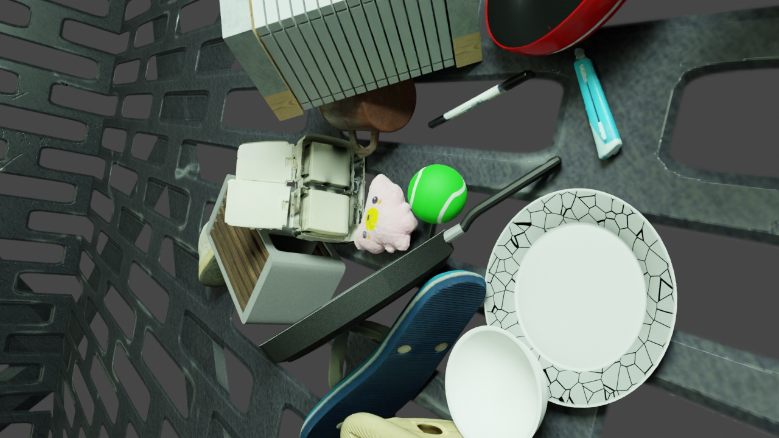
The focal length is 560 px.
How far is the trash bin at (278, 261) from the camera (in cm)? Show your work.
Opposite edges: (213, 209), (332, 297)
Physical span ≈ 22.6 cm
Span in the image = sqrt((332 - 213)^2 + (297 - 209)^2) = 148 px
Distance from the camera = focal length * physical span / span in the image = 560 * 22.6 / 148 = 85.5 cm
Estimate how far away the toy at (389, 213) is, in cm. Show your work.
Opposite edges: (384, 174), (360, 250)
Physical span ≈ 9.8 cm
Span in the image = sqrt((384 - 360)^2 + (250 - 174)^2) = 80 px
Distance from the camera = focal length * physical span / span in the image = 560 * 9.8 / 80 = 68.6 cm
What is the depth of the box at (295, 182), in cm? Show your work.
Opposite edges: (227, 189), (364, 189)
Physical span ≈ 18.5 cm
Span in the image = 364 - 227 = 137 px
Distance from the camera = focal length * physical span / span in the image = 560 * 18.5 / 137 = 75.6 cm
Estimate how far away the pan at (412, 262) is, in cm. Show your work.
Opposite edges: (266, 355), (561, 165)
Physical span ≈ 35.9 cm
Span in the image = sqrt((561 - 266)^2 + (355 - 165)^2) = 351 px
Distance from the camera = focal length * physical span / span in the image = 560 * 35.9 / 351 = 57.3 cm
